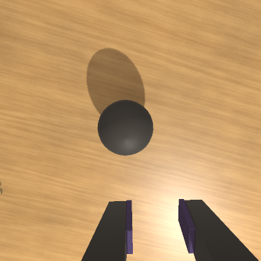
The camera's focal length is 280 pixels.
Project the fingertip-to-ball vector onto the approach axis: how long is it? Give it in m.
Roughly 0.072 m
Is the ball located at the right of the gripper, in this picture? (Y/N)
N
From the gripper's perspective, how far above or below its aim is the ball? Give it in m.
0.019 m up
